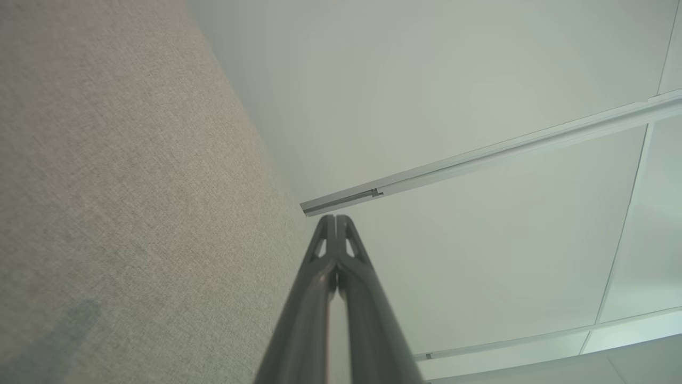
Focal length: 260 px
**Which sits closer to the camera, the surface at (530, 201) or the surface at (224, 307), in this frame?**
the surface at (224, 307)

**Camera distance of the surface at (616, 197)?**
77.8 cm

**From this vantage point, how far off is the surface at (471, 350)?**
123.7 cm

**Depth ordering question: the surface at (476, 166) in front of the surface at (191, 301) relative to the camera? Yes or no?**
no

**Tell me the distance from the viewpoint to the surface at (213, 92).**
31.1 cm

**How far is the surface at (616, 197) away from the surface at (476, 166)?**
48.7 cm

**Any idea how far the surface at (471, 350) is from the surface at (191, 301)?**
143.1 cm

